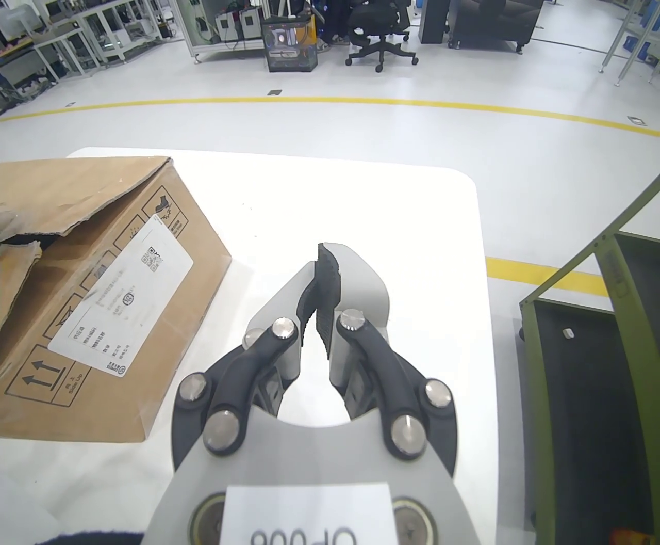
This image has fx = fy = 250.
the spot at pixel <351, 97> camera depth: 1971 millimetres.
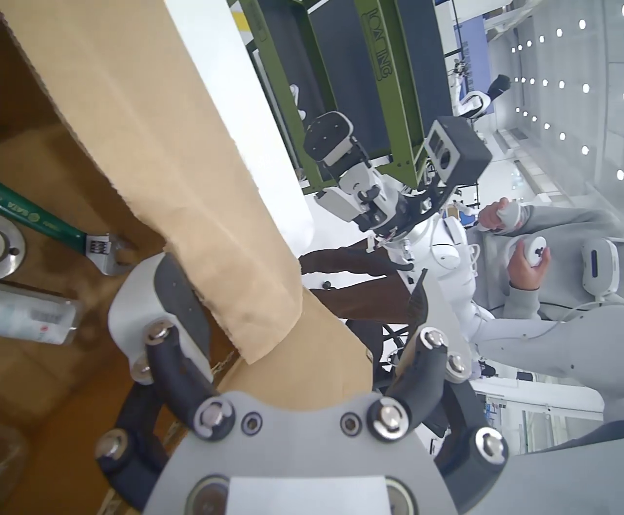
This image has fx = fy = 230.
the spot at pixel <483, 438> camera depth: 62 millimetres.
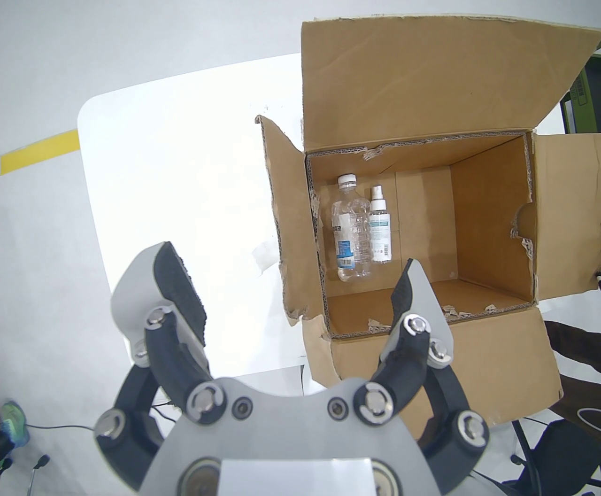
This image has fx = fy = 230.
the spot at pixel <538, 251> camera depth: 284 millimetres.
